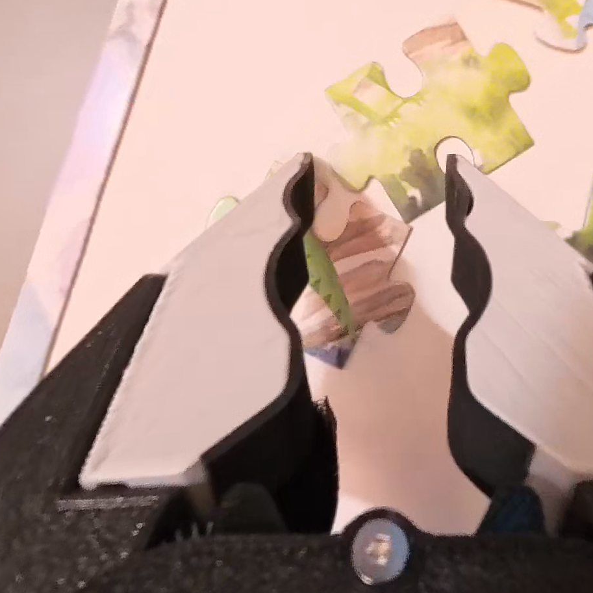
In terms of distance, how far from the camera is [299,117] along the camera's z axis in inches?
6.01

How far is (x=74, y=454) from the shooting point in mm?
74

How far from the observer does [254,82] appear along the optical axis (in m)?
0.15

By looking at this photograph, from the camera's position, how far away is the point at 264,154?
156 mm

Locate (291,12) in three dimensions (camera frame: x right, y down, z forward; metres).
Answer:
(-0.002, -0.086, 0.149)

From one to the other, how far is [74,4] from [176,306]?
0.12m

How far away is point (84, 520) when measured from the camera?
6.7cm

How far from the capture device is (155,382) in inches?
3.17

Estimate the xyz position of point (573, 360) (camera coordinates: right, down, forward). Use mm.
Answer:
(41, 9, 73)

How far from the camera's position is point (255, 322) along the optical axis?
87 millimetres

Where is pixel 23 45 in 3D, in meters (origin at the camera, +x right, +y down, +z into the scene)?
(-0.081, -0.077, 0.165)

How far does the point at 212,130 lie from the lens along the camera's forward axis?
0.16 metres

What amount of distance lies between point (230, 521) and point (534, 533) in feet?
0.11

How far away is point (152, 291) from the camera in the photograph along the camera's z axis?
9.6 cm
